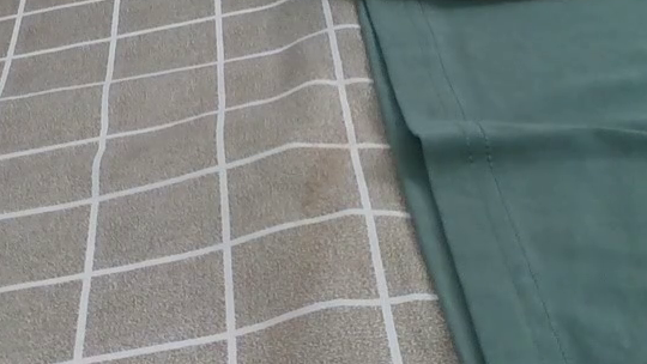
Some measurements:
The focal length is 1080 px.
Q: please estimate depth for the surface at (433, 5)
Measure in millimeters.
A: Approximately 447mm
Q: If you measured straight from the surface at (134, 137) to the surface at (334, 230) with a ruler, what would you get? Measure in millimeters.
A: Approximately 104mm
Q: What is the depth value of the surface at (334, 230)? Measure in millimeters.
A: Approximately 346mm
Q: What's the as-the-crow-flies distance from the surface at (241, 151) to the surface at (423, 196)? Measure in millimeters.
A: Approximately 73mm
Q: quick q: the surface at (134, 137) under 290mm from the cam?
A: Nope
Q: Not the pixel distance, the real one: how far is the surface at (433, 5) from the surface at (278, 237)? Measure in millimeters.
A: Approximately 146mm
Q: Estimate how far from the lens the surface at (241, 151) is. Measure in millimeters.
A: Approximately 390mm
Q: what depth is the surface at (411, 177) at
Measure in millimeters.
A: Approximately 364mm
